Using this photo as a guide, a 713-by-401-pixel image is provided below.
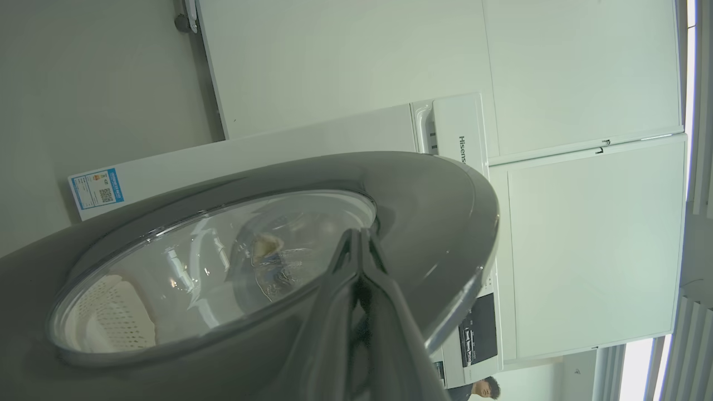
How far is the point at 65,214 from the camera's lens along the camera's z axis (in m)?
0.55
